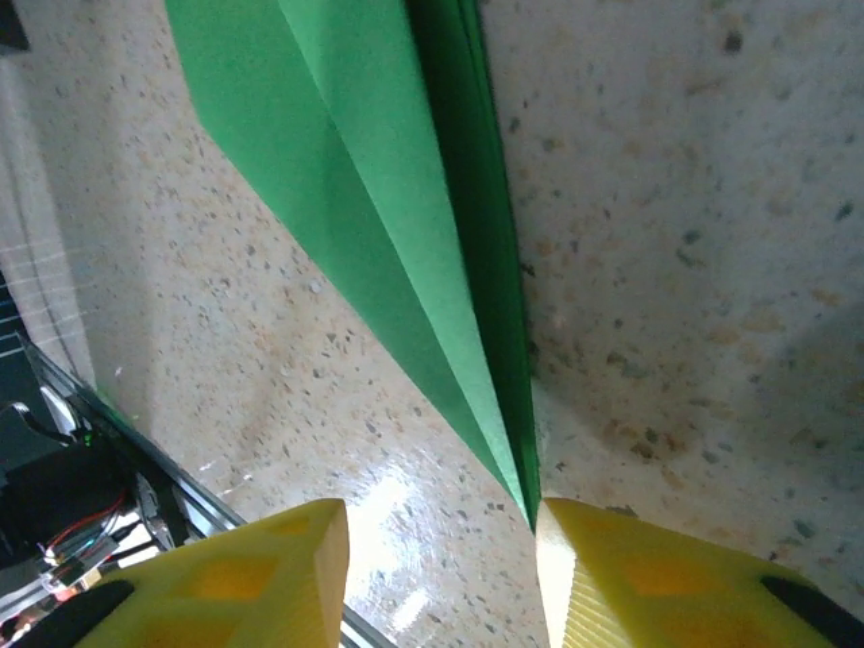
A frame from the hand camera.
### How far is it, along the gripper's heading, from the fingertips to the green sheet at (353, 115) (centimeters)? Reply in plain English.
In the gripper's forward direction, the gap from the tips to the green sheet at (353, 115) measures 3.7 centimeters.

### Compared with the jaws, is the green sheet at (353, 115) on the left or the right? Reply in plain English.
In this image, the green sheet at (353, 115) sits on the gripper's left.

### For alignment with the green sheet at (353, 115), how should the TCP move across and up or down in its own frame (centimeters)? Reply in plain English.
The alignment correction needed for the green sheet at (353, 115) in the gripper's frame is 1.7 centimeters left and 6.5 centimeters up.

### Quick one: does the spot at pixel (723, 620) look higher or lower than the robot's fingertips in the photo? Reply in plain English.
In the photo, the spot at pixel (723, 620) appears lower than the robot's fingertips.

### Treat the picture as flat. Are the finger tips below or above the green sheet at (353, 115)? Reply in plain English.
The finger tips appear below the green sheet at (353, 115) in the picture.

